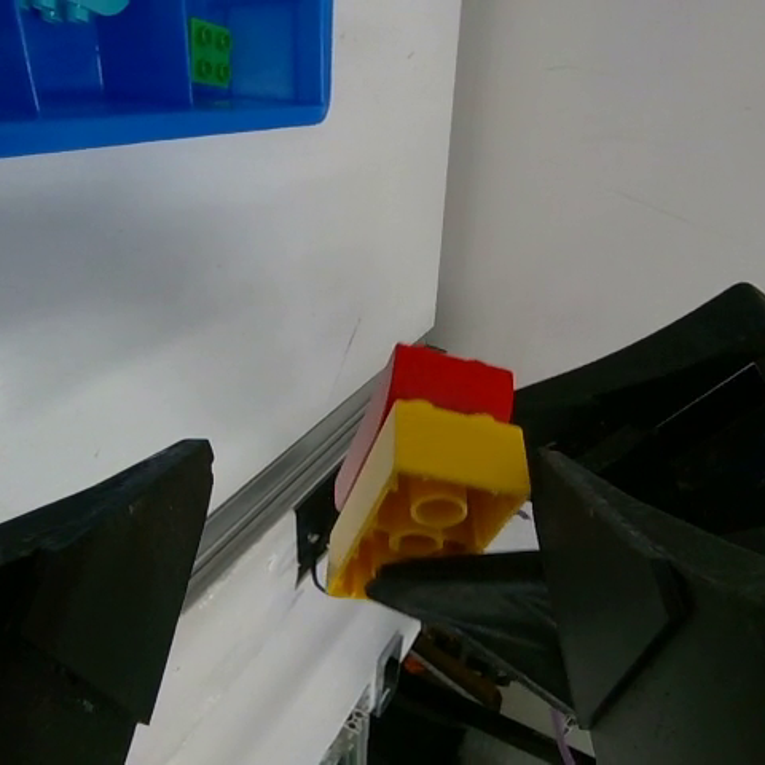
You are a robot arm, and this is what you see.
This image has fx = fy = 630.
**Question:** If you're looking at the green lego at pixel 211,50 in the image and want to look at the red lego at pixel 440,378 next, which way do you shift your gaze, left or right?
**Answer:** right

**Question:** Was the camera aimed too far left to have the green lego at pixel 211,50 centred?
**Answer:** no

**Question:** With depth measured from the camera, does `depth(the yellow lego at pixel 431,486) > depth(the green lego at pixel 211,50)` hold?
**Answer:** no

